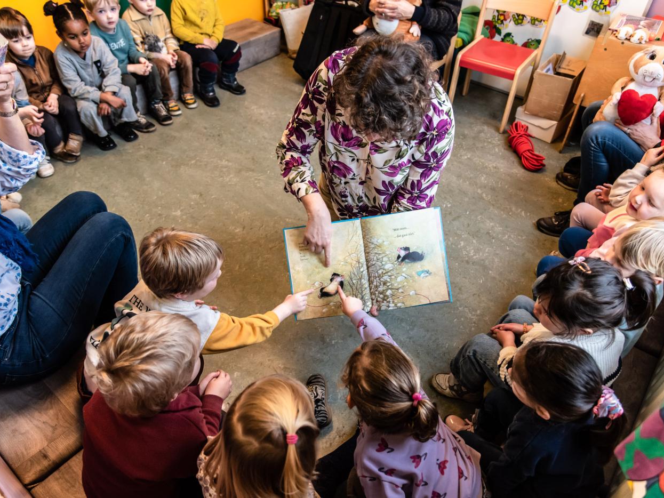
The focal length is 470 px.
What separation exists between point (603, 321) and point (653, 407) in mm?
389

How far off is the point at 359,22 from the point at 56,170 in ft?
8.64

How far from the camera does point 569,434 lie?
1.39m

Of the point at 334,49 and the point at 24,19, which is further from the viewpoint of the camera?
the point at 334,49

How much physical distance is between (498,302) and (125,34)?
328 cm

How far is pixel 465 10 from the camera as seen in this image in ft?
13.5

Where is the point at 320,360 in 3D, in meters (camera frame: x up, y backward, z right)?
(-0.53, -2.28, -0.06)

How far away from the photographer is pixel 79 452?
5.32ft

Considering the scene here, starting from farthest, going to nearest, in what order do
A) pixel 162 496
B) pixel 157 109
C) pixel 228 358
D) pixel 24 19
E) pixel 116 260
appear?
pixel 157 109 > pixel 24 19 > pixel 228 358 > pixel 116 260 > pixel 162 496

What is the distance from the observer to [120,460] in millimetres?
1272

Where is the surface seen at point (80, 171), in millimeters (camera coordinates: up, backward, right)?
(533, -3278, -1737)

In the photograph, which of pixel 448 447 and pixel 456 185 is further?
pixel 456 185

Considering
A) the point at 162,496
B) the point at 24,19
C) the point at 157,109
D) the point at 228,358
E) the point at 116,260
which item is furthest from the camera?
the point at 157,109

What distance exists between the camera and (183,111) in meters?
3.93

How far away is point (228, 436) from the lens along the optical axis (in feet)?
3.66

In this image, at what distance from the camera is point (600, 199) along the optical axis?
254cm

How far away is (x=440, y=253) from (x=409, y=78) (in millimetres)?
741

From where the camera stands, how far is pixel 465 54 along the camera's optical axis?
3703 millimetres

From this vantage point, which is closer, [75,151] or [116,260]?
[116,260]

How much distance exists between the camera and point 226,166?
3.39m

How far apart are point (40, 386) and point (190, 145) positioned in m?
2.24

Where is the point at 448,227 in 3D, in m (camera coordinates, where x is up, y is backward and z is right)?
(0.14, -2.97, 0.73)

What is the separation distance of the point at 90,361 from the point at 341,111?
47.9 inches
